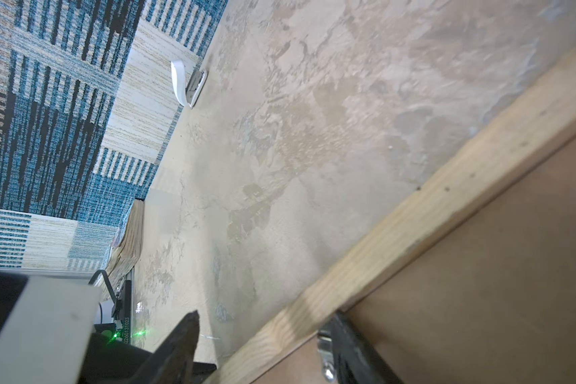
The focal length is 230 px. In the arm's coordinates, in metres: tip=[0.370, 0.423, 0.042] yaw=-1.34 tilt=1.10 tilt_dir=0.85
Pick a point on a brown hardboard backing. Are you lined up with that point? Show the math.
Brown hardboard backing: pixel (487, 296)
Spot straight below the gripper: (301, 322)
Error right in the image ≈ 0.068 m
Error up in the image ≈ 0.012 m
Image right, in the arm's axes = (cos(yaw), sin(yaw)) = (cos(-1.34), sin(-1.34)) = (0.229, -0.973)
Image up, in the arm's axes = (-sin(yaw), cos(yaw)) = (0.973, 0.229)
Move = error right × image right + error up × image up = 0.068 × (0.229, -0.973) + 0.012 × (0.973, 0.229) = (0.027, -0.063) m
Target = tip + move = (0.370, 0.423) + (0.027, -0.063) = (0.397, 0.360) m
Distance to move = √(0.027² + (-0.063)²) = 0.069 m
Lined up (within 0.02 m)? 0.069 ≥ 0.02, so no
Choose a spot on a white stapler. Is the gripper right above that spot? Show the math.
White stapler: pixel (187, 83)
Spot straight below the gripper: (301, 322)
Error right in the image ≈ -0.204 m
Error up in the image ≈ 0.290 m
Image right, in the arm's axes = (cos(yaw), sin(yaw)) = (cos(-1.34), sin(-1.34)) = (0.229, -0.973)
Image up, in the arm's axes = (-sin(yaw), cos(yaw)) = (0.973, 0.229)
Move = error right × image right + error up × image up = -0.204 × (0.229, -0.973) + 0.290 × (0.973, 0.229) = (0.235, 0.265) m
Target = tip + move = (0.370, 0.423) + (0.235, 0.265) = (0.605, 0.688) m
Distance to move = √(0.235² + 0.265²) = 0.354 m
Lined up (within 0.02 m)? 0.354 ≥ 0.02, so no
